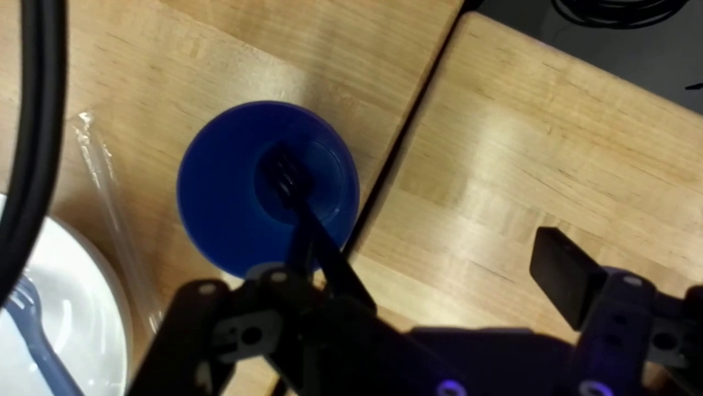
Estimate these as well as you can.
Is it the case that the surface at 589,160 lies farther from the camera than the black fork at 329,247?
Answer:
yes
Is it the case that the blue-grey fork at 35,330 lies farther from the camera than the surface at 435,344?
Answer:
yes
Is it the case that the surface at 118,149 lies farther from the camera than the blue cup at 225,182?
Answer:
yes
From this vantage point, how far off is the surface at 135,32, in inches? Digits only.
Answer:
10.6
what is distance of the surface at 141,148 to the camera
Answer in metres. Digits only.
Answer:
0.275
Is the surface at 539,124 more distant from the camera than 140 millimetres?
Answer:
yes
